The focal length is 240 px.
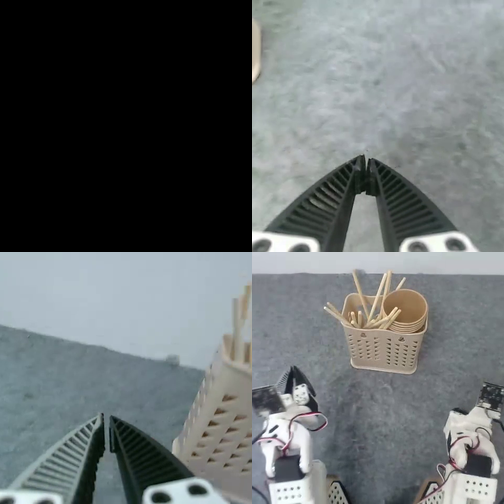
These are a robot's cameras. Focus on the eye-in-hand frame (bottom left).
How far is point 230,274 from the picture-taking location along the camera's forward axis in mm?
366

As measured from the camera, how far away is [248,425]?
0.202m

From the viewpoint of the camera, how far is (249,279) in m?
0.371

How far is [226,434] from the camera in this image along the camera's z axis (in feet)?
0.698
